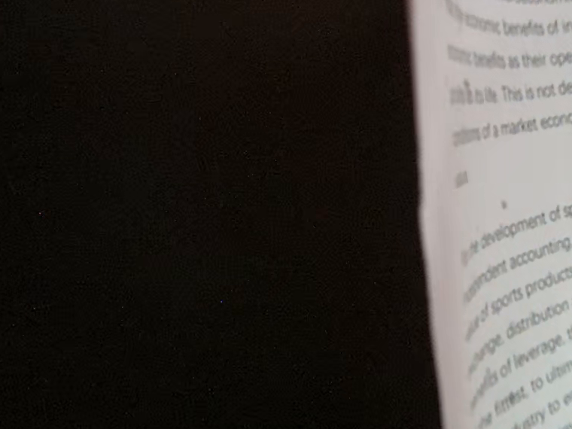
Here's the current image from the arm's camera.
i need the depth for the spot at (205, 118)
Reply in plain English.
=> The camera is separated from the spot at (205, 118) by 92 mm.
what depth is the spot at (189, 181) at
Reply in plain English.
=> The spot at (189, 181) sits 91 mm from the camera.
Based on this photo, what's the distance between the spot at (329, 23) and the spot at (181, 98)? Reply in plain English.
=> The 3D distance between the spot at (329, 23) and the spot at (181, 98) comes to 28 mm.
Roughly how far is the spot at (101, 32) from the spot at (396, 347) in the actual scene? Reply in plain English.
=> Straight-line distance, the spot at (101, 32) to the spot at (396, 347): 67 mm.
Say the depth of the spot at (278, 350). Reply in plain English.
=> From where the picture was taken, the spot at (278, 350) is about 92 mm away.
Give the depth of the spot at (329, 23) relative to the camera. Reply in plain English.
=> The range from the camera to the spot at (329, 23) is 96 mm.
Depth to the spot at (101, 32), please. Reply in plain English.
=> The picture puts the spot at (101, 32) at a depth of 91 mm.
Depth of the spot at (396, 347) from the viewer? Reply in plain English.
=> From the viewpoint of this photo, the spot at (396, 347) is 94 mm away.
